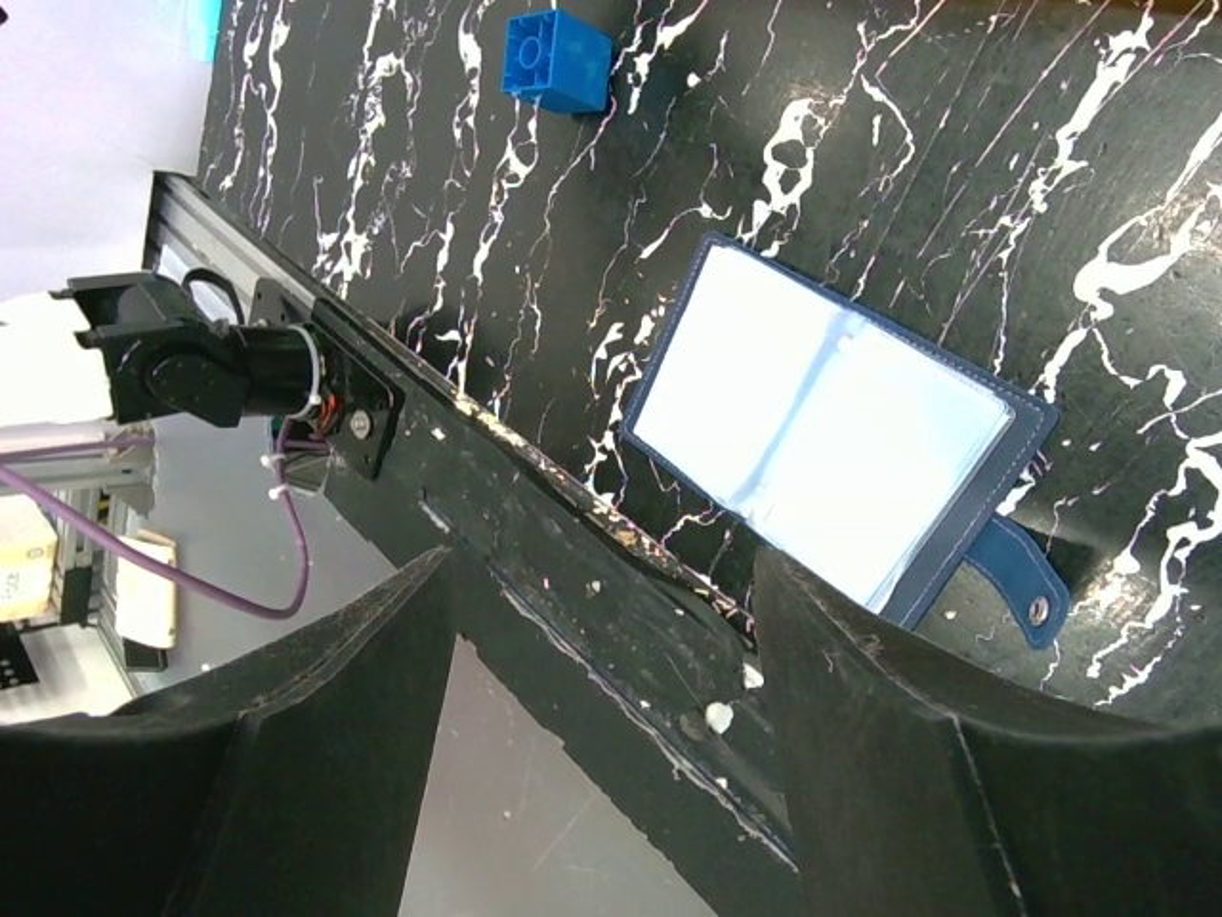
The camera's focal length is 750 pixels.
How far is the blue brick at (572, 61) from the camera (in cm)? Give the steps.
Physical size ≈ 4.9 cm
Opposite edges: (506, 56), (610, 65)
Size in pixels = √((610 − 506)² + (65 − 56)²) = 104 px
Depth = focal length × physical size / size in pixels = 750 × 4.9 / 104 = 35.3 cm
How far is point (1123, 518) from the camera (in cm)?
24.2
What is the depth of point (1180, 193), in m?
0.226
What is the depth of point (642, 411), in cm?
35.5
